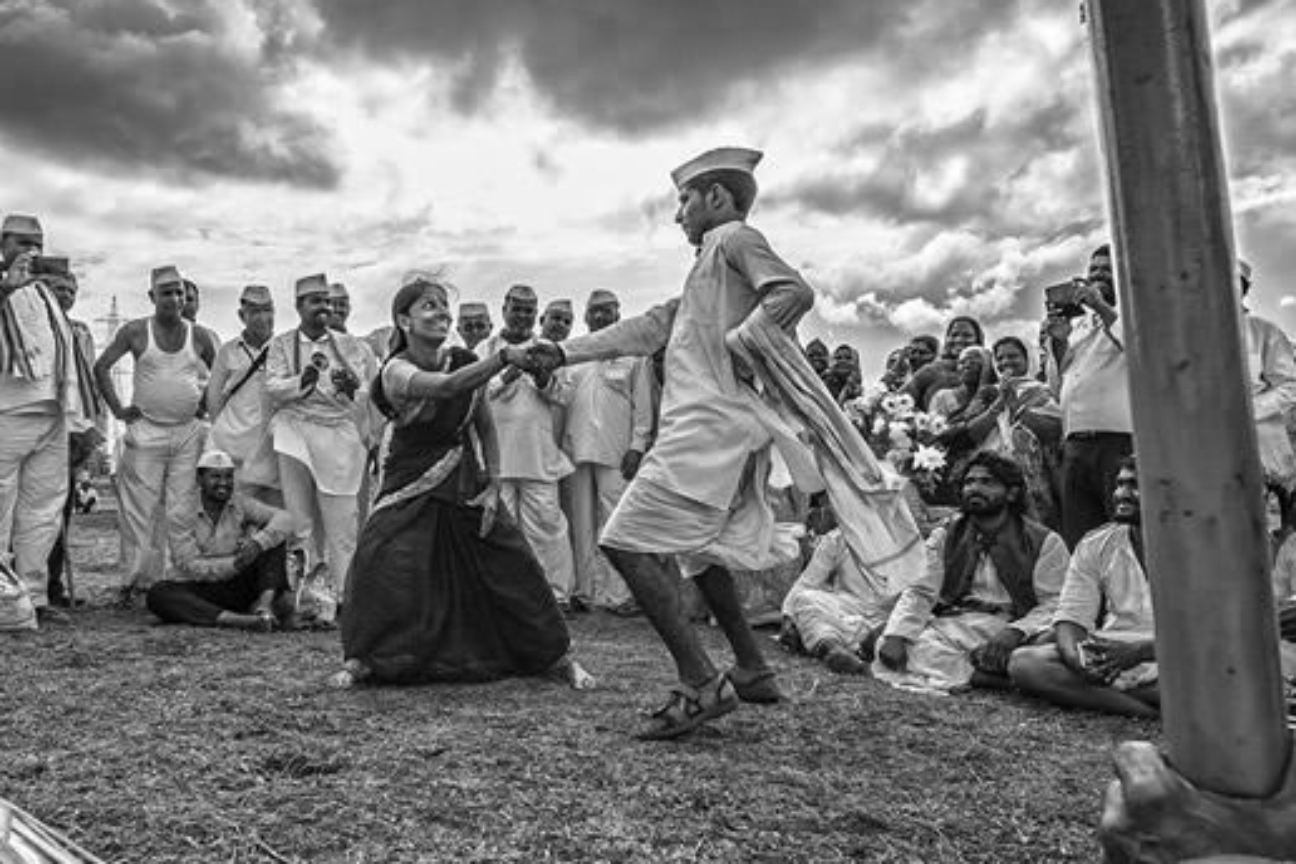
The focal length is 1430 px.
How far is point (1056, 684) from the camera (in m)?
4.475
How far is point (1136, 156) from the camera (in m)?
1.561
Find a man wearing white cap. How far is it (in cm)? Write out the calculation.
Pixel: (702, 443)
Edge pixels: (691, 729), (717, 151)
Size in the image = sqrt((717 - 691)^2 + (729 - 151)^2) = 579 px
Physical size ≈ 164.5 cm
Depth = focal length * physical size / size in the image = 1430 * 164.5 / 579 = 406.3 cm
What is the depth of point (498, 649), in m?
4.753
